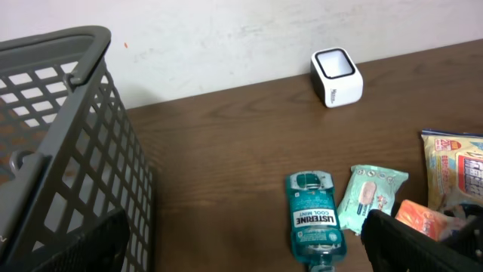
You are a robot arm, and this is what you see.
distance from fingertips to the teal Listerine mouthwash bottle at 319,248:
26.4 centimeters
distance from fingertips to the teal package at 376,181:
34.7 centimeters
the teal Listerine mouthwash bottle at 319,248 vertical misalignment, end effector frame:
19.5 centimeters down
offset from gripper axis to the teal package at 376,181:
20.4 centimeters right / 15.5 centimeters down
